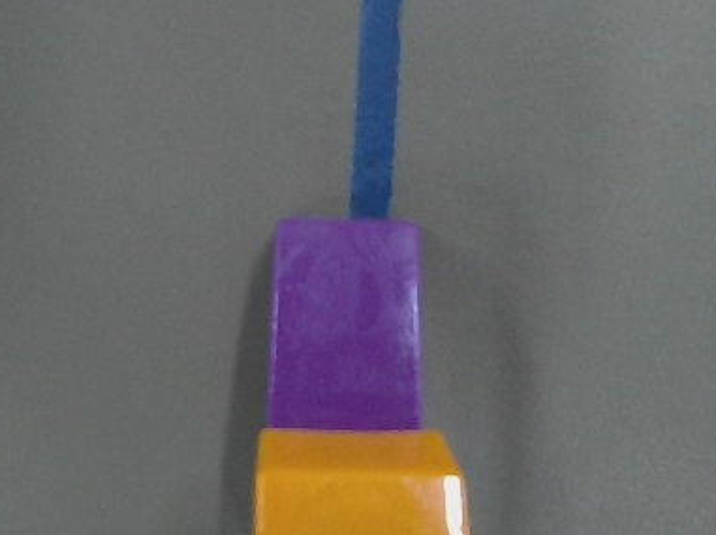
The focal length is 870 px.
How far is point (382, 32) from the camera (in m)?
0.208
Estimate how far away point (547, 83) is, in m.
0.205
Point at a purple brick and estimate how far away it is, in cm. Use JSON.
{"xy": [346, 273], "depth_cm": 18.1}
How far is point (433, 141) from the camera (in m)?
0.207
